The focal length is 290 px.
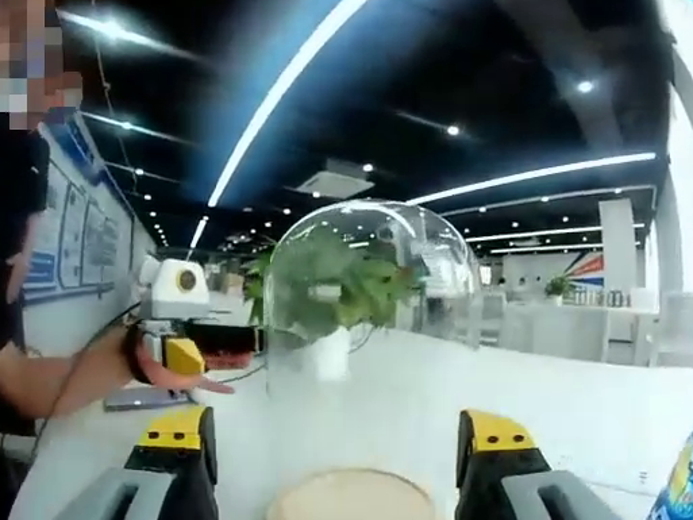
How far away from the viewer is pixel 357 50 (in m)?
2.00

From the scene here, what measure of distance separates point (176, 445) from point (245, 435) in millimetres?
340

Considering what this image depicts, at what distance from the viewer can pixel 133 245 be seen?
4.99m

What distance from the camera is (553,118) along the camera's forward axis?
2.24m

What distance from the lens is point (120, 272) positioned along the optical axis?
4344mm

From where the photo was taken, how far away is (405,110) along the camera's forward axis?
2.76 m

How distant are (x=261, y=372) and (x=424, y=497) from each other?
0.52m

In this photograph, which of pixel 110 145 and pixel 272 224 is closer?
pixel 110 145

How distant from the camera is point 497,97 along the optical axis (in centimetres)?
226.9

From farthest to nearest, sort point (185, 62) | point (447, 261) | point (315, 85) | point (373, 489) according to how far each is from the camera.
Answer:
1. point (315, 85)
2. point (185, 62)
3. point (373, 489)
4. point (447, 261)

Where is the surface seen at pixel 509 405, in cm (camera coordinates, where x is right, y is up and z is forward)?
(30.9, -26.6, 41.6)

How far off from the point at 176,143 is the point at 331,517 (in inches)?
167.63

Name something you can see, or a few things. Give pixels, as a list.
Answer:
- glass cover (366,346)

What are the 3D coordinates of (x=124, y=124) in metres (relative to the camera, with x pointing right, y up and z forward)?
(-2.806, 1.799, 2.520)

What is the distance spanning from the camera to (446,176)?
3980mm

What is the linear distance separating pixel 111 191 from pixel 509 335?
5416 millimetres

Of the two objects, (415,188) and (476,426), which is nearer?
(476,426)

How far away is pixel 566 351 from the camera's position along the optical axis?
0.71 metres
